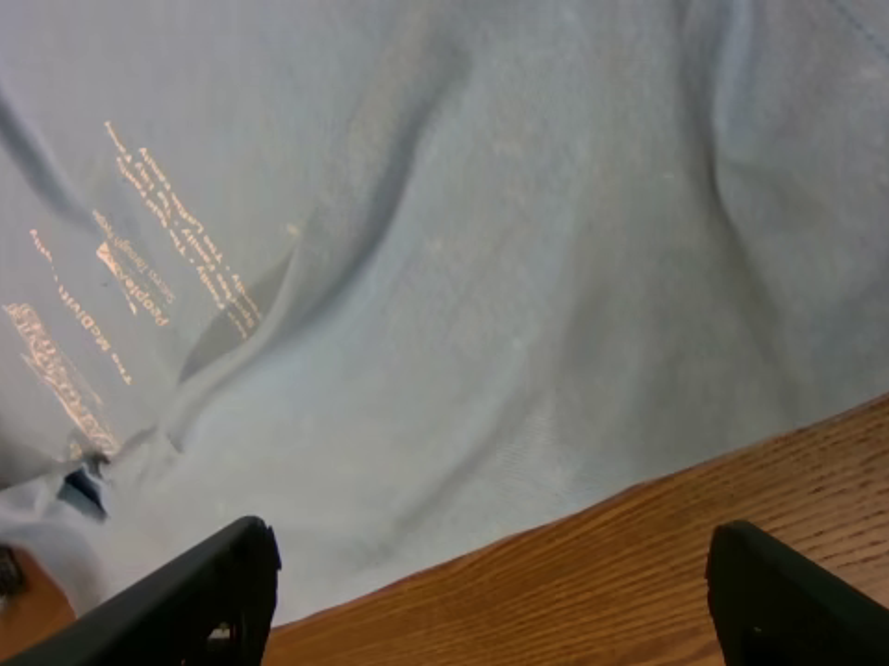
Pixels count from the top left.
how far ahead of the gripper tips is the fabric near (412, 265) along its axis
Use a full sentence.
The remaining forward travel before the fingers are even with the fabric near (412, 265) is 115 millimeters.

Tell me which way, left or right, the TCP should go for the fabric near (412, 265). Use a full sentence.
To reach the fabric near (412, 265), the hand has to go left.

